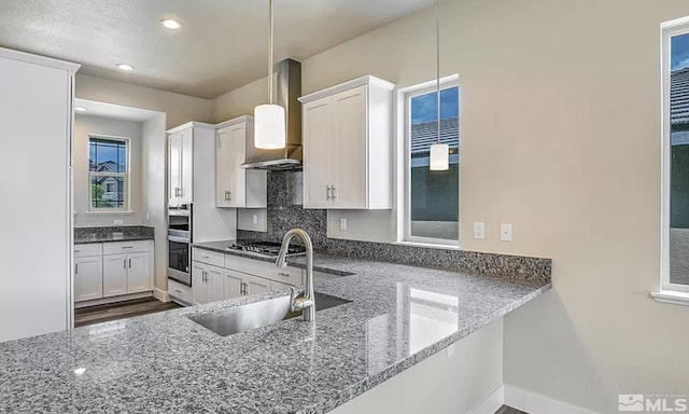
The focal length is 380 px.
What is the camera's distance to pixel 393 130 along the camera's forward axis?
319 cm

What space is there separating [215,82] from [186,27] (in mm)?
1528

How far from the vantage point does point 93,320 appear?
4.50 m

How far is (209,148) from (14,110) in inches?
91.5

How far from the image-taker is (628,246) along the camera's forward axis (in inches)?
81.0

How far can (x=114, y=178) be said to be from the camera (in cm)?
588

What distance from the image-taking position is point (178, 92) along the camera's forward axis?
5.20 metres

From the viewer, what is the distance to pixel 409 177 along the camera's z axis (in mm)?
3225

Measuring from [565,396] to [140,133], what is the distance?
20.6 feet

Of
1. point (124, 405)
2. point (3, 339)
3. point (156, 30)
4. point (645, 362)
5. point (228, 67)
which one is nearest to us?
point (124, 405)

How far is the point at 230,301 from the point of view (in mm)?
1865

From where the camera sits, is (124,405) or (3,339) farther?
(3,339)

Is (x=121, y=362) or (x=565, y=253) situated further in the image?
(x=565, y=253)

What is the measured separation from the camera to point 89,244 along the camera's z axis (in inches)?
196

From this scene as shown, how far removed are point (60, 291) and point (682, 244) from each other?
3.96 meters

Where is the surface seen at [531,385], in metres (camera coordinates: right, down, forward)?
(1.20, 1.14, 2.44)

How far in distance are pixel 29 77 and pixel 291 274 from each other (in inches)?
92.9

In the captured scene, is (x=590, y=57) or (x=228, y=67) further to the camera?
(x=228, y=67)

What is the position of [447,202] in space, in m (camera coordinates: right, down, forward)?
(0.81, -0.04, 2.98)

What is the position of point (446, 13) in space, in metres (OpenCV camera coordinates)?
(0.76, -1.44, 2.83)

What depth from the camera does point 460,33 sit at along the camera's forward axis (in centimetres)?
276

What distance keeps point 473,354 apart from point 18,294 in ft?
10.0

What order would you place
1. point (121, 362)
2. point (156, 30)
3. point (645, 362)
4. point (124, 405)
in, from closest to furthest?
point (124, 405), point (121, 362), point (645, 362), point (156, 30)
